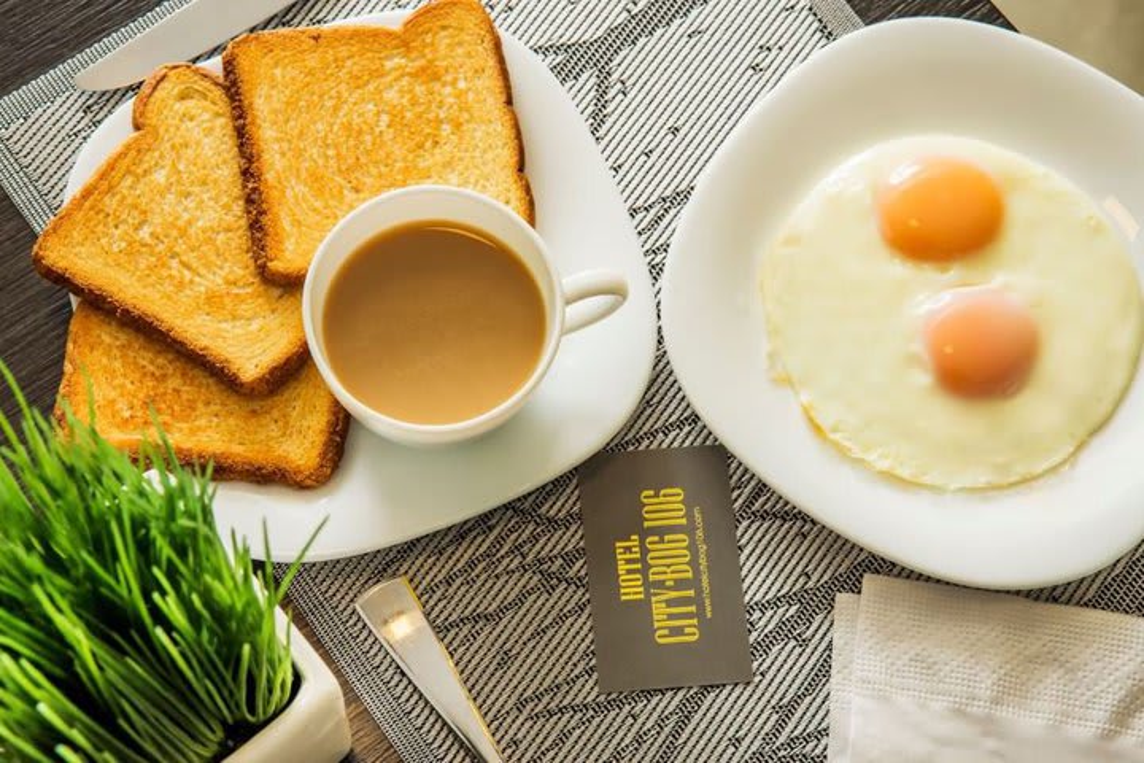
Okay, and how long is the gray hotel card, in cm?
approx. 8.8 centimetres
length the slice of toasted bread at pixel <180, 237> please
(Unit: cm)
approx. 11.2 centimetres
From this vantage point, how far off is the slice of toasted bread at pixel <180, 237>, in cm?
approx. 63.3 centimetres
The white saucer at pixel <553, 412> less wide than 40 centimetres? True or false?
true
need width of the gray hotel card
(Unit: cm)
approx. 5.5 centimetres
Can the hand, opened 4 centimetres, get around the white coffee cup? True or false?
false
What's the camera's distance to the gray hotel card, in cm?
approx. 64.5 centimetres
